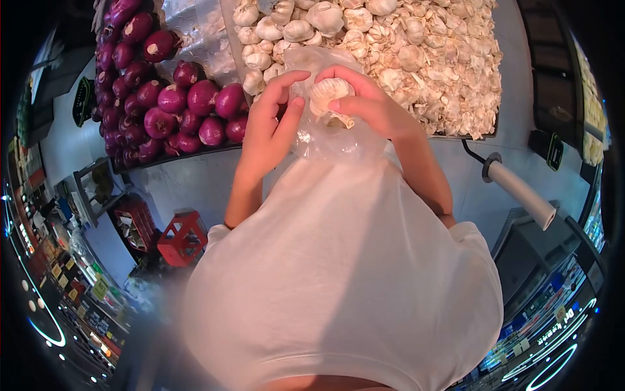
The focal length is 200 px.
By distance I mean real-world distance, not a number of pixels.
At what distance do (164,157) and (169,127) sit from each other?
0.470 feet

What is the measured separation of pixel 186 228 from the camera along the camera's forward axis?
180.9 cm

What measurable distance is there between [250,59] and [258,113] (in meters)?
0.197

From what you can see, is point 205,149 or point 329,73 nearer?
point 329,73

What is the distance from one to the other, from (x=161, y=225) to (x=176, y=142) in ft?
6.803

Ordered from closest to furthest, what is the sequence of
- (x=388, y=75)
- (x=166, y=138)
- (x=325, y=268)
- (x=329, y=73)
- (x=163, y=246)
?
(x=325, y=268) → (x=329, y=73) → (x=388, y=75) → (x=166, y=138) → (x=163, y=246)

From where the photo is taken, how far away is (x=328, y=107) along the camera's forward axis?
0.722 feet

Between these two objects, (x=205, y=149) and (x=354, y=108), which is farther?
(x=205, y=149)

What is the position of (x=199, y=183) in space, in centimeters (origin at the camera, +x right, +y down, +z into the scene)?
(-107.0, -11.8, 168.6)

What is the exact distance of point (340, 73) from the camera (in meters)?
0.221

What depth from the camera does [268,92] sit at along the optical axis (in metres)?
0.202

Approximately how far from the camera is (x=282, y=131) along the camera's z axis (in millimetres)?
235

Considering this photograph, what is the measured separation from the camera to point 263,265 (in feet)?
0.678

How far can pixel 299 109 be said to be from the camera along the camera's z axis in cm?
23.9

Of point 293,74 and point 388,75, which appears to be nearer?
point 293,74

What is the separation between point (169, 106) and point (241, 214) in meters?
0.346

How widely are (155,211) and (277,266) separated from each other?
2.432 metres

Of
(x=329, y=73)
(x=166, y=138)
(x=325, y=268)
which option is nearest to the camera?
(x=325, y=268)

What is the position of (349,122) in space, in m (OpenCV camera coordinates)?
(0.042, -0.083, 0.215)

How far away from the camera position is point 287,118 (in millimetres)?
234

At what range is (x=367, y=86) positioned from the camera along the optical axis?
21.4cm

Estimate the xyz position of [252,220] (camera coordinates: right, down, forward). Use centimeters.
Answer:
(-8.6, 3.6, 28.0)

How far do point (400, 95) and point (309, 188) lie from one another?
29.8 centimetres
